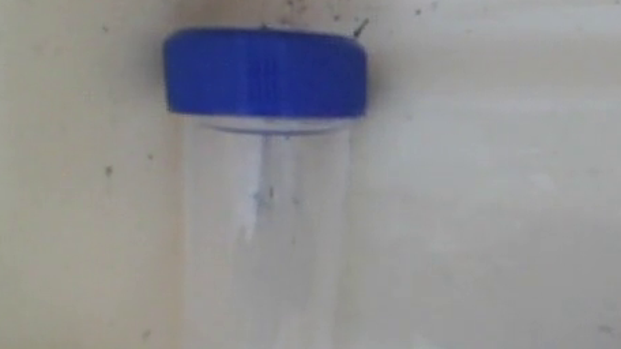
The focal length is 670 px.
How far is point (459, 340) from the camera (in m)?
0.133
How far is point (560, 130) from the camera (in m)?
0.118
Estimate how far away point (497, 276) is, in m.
0.128
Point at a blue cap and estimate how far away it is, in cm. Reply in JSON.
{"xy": [248, 72], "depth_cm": 9.7}
